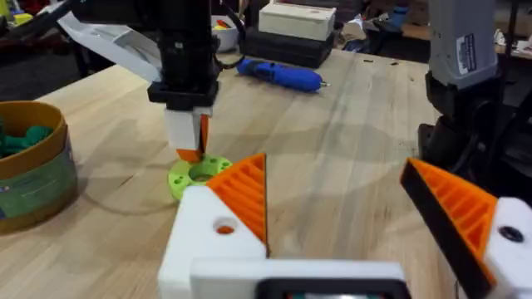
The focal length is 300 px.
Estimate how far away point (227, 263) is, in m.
0.10
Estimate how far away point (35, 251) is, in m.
0.32
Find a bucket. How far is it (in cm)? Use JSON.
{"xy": [34, 166], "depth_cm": 30.9}
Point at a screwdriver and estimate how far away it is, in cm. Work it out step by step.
Location: (278, 75)
Edge pixels: (278, 85), (283, 64)
Apparent span = √((283 - 278)² + (85 - 64)²) = 22 px
Actual span ≈ 4.5 cm
Depth = focal length · actual span / apparent span = 300 · 4.5 / 22 = 61.4 cm
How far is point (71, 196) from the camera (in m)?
0.38
